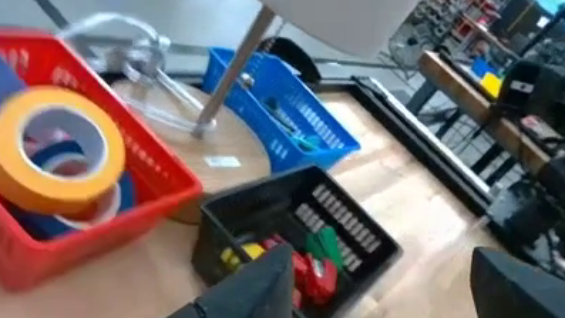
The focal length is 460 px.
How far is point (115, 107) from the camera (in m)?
0.30
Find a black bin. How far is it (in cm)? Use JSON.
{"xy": [295, 203], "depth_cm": 42.3}
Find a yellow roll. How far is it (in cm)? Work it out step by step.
Position in the image: (44, 109)
Endpoints: (17, 206), (87, 100)
Size in the image = √((87 - 17)² + (206 - 100)²) = 127 px
Actual size ≈ 6.5 cm
Depth = focal length · actual size / size in the image = 460 · 6.5 / 127 = 23.5 cm
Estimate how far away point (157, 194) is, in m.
0.30
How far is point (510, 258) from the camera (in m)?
0.09
